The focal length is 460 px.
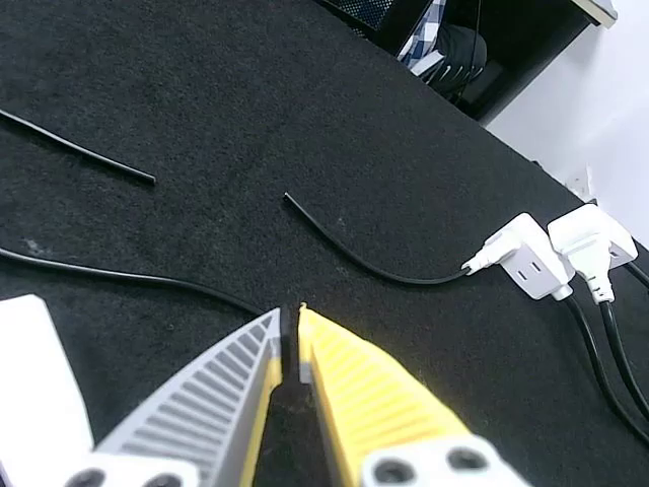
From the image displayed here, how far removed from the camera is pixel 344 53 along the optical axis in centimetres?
35.4

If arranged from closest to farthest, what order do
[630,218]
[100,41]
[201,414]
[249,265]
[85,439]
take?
[201,414] → [85,439] → [249,265] → [100,41] → [630,218]

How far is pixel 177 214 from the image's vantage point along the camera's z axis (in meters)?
0.204

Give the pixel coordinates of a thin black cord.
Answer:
[123,275]

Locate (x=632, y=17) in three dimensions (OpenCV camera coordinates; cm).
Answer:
(94.1, -65.4, 135.4)

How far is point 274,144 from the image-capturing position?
0.259 metres

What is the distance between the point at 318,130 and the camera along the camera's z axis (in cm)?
28.6

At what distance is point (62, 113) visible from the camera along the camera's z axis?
0.205 metres

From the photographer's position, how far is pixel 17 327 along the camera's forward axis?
127 millimetres

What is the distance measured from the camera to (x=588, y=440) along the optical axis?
0.249 m

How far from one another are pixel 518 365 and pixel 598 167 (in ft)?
4.923

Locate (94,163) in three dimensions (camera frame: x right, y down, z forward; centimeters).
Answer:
(-9.4, -3.2, 19.8)

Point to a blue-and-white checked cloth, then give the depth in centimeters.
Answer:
(428, 35), 74.6 centimeters

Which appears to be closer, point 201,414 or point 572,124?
point 201,414

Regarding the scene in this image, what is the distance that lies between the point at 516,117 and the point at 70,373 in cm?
179.9

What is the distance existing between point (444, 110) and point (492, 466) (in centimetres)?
35.0

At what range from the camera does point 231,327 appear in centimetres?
18.6

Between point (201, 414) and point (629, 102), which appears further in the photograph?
point (629, 102)

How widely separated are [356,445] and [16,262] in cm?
13.9
